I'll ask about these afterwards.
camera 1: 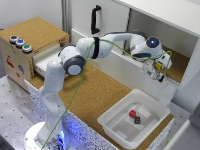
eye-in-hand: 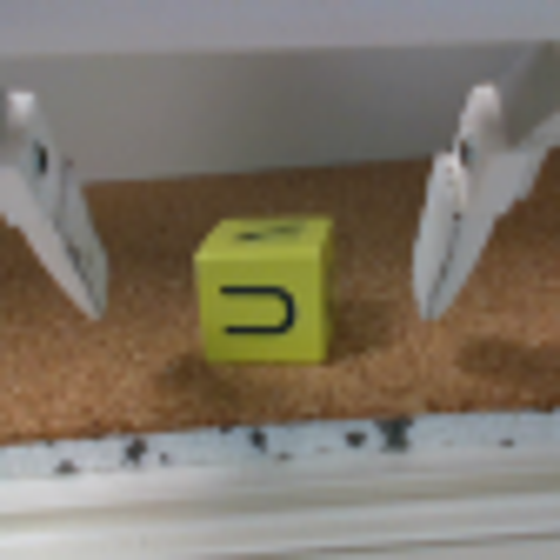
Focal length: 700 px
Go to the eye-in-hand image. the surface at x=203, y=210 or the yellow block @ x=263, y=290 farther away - The surface at x=203, y=210.
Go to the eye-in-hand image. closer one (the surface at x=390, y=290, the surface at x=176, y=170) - The surface at x=390, y=290.
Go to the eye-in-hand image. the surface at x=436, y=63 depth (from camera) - 45 cm.
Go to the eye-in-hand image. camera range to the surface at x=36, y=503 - 17 cm.
